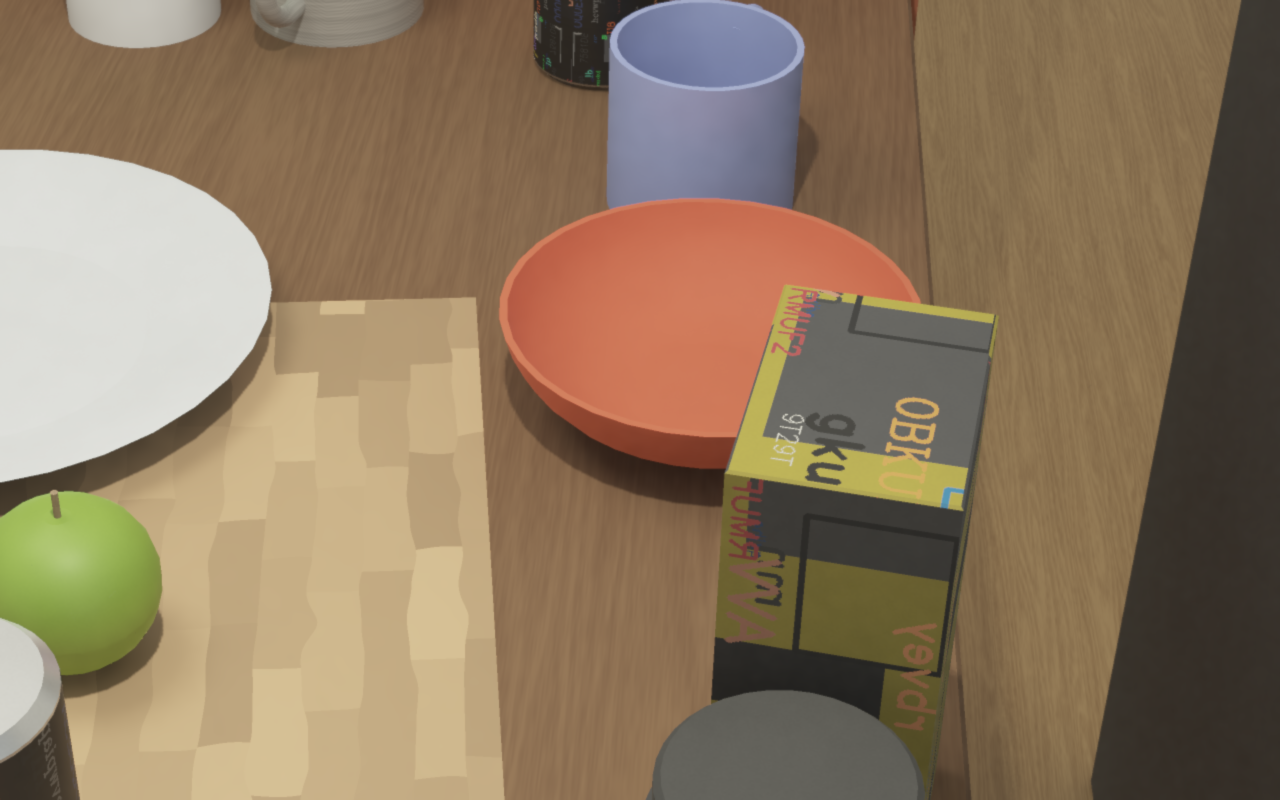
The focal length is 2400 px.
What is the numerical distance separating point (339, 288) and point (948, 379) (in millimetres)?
416

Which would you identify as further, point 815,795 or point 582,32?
point 582,32

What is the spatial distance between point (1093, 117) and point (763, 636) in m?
1.91

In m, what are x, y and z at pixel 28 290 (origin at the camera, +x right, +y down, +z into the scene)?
(-0.255, -0.046, 1.002)

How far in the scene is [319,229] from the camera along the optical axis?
105.4 cm

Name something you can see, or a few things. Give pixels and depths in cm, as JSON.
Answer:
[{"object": "mug", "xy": [703, 123], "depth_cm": 101.3}]

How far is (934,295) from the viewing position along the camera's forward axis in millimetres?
2200

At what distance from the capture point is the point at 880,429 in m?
0.64

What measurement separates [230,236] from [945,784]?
0.40 meters

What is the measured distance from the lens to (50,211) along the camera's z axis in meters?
1.04

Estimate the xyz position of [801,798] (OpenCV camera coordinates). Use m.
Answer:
(0.041, 0.101, 0.610)

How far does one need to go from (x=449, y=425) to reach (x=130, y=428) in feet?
0.40

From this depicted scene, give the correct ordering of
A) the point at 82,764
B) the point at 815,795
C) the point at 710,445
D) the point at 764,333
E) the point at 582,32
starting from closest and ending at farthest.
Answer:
the point at 815,795, the point at 82,764, the point at 710,445, the point at 764,333, the point at 582,32

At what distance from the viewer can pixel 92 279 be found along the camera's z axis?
1.01 meters

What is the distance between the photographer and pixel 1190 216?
232.4 cm

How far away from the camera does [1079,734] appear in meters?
1.74

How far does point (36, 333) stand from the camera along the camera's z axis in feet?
3.21

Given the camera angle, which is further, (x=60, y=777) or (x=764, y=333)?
(x=764, y=333)
